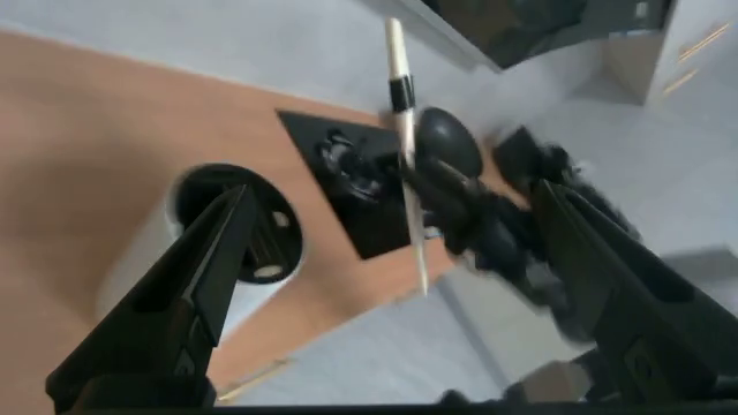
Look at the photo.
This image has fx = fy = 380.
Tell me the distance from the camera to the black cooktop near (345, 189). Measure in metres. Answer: It's about 0.88 metres away.
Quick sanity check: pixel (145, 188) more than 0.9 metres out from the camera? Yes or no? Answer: no
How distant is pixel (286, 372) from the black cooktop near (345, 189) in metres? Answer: Roughly 0.82 metres.
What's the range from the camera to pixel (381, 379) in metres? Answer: Around 1.68 metres.
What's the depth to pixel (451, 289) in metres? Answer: Estimated at 2.29 metres.
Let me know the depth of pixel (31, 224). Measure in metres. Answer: 0.39 metres, roughly.
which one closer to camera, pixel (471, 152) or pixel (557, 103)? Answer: Should be pixel (471, 152).
